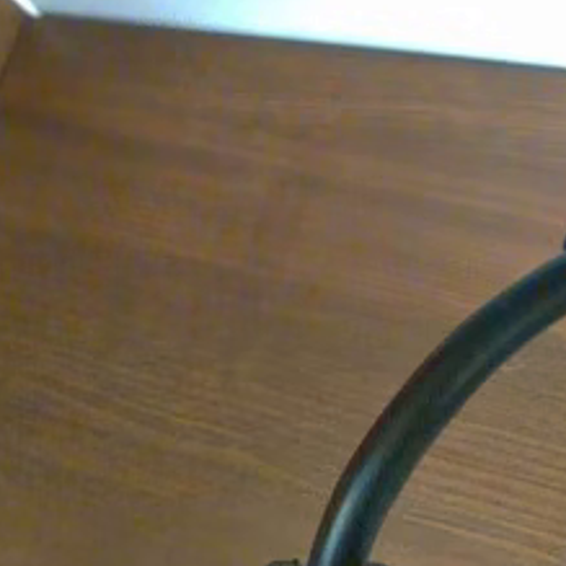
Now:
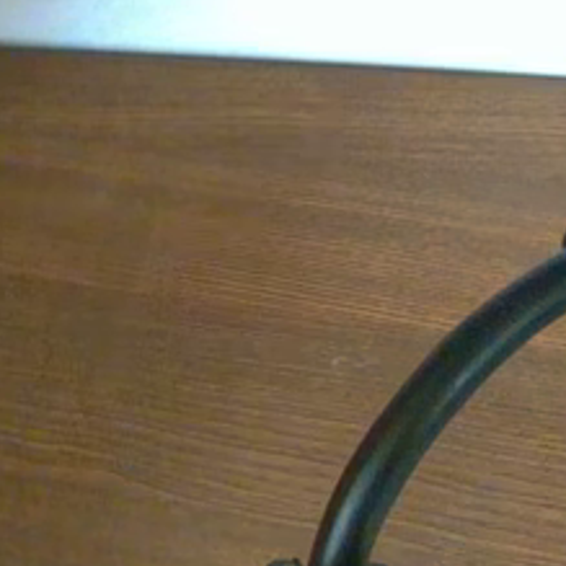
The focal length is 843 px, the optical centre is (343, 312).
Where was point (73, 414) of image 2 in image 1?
[212, 393]
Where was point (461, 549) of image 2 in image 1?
out of view
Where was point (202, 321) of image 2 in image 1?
[345, 311]
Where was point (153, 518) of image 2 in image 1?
[285, 502]
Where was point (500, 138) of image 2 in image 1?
out of view
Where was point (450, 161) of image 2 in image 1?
out of view
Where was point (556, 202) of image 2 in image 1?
out of view
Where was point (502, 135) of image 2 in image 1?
out of view
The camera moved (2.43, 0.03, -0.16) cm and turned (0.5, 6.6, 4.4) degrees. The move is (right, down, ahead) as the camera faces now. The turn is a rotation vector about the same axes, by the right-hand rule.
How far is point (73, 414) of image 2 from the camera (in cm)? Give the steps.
Same point in image 1: (212, 393)
Lens distortion: small
With the camera's turn undone = (212, 393) rotated by (-0.5, -6.6, -4.4) degrees = (117, 416)
Parallax in x = 117 − 73 = 44 px
Pixels from centre = 117 − 343 = -226 px
Depth = (focal length × move right − pixels from centre × move ahead) ÷ parallax = (843 × 2.43 − (-226) × (-0.16)) ÷ 44 = (2048.49 − 36.16) ÷ 44 = 2012.33 ÷ 44 = 45.7 cm
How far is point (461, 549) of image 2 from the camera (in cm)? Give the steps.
Same point in image 1: out of view, so can't triangulate
Estimated depth ≈ 39.1 cm
